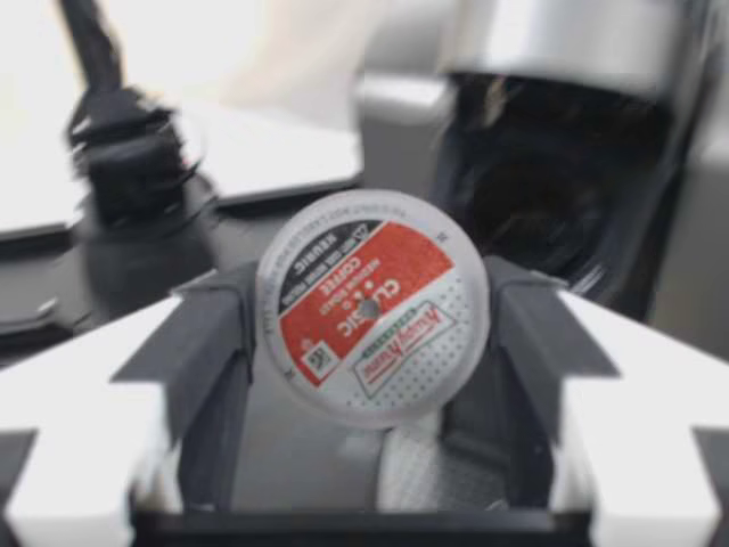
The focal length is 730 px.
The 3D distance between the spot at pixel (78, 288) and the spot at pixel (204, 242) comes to 5.1 in.
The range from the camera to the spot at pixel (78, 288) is 27.0 in.
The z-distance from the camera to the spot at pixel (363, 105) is 15.2 in.
